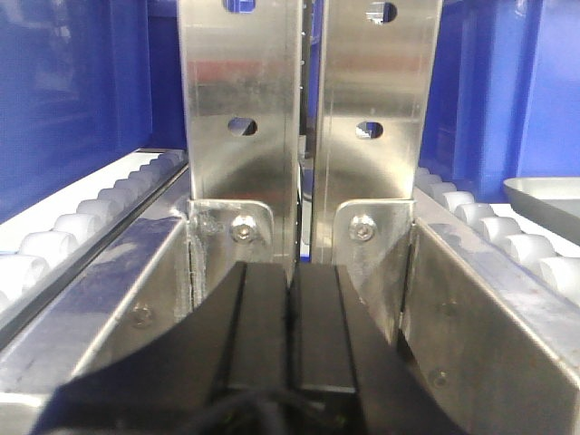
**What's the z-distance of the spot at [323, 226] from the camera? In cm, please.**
21.7 cm

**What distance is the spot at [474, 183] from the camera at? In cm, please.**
36.6 cm

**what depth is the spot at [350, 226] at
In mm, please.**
214 mm

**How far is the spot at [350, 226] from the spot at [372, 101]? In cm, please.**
6.1 cm

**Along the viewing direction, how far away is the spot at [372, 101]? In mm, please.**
187 mm

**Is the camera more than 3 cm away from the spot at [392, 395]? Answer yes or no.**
yes

